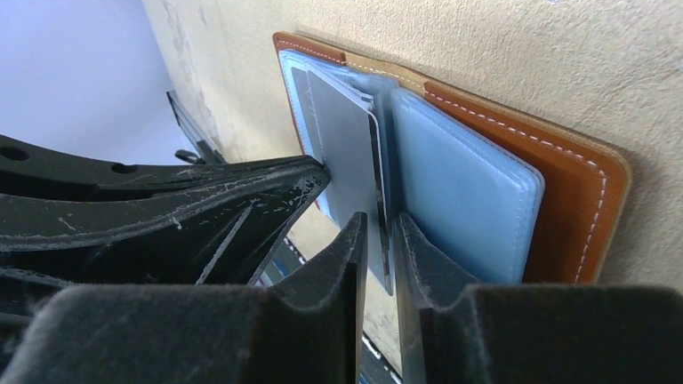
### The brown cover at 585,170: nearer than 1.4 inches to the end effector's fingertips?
Nope

